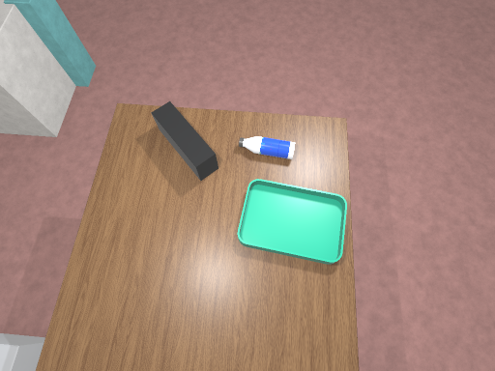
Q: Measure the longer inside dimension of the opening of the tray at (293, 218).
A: Around 0.29 m
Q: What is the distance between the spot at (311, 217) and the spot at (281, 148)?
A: Around 0.23 m
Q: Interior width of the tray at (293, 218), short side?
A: Around 0.19 m
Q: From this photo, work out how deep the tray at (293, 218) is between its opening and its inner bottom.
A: Around 0.03 m
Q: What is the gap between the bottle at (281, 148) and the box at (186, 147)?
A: Around 0.09 m
